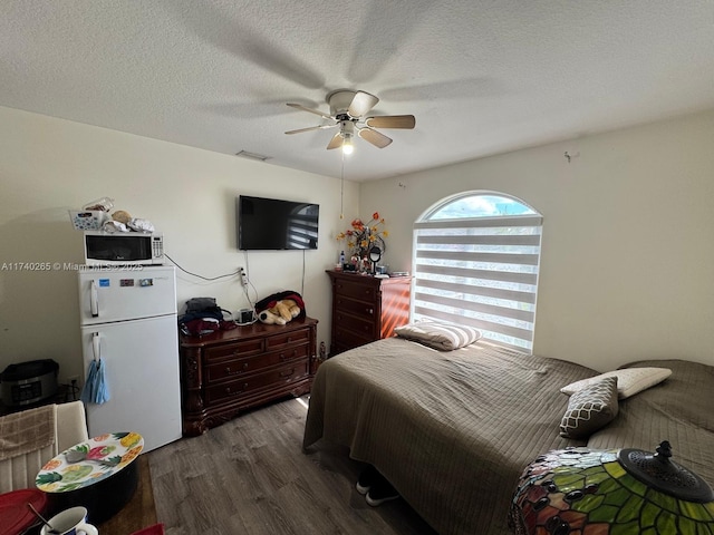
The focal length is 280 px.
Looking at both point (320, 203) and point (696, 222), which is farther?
point (320, 203)

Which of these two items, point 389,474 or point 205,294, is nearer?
point 389,474

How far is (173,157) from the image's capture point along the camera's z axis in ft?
8.53

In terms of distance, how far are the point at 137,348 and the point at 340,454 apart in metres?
1.69

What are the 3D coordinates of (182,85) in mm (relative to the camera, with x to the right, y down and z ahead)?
(-991, -1035, 1614)

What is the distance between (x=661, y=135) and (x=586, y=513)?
8.36 feet

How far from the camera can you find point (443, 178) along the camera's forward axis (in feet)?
10.2

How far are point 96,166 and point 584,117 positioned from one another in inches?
142

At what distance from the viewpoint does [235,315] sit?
3092 millimetres

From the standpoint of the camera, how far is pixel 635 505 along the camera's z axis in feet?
1.23

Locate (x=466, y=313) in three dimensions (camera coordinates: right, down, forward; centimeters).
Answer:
(114, 48, 296)

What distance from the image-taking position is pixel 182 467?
201 cm

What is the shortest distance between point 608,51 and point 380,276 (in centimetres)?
231

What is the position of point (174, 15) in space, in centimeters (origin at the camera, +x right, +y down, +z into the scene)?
(-73, -101, 113)

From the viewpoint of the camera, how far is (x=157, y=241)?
2.17 meters

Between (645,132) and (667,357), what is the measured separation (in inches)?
59.9

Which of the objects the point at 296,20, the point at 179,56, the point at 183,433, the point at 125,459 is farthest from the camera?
the point at 183,433

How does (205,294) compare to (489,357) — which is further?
(205,294)

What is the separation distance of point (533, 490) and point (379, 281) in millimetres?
2577

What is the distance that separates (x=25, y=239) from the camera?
2.06 m

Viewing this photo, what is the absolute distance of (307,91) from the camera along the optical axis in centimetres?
166

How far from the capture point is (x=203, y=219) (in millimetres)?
2811

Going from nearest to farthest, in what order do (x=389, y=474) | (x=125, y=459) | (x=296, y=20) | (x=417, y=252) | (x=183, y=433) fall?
(x=125, y=459)
(x=296, y=20)
(x=389, y=474)
(x=183, y=433)
(x=417, y=252)
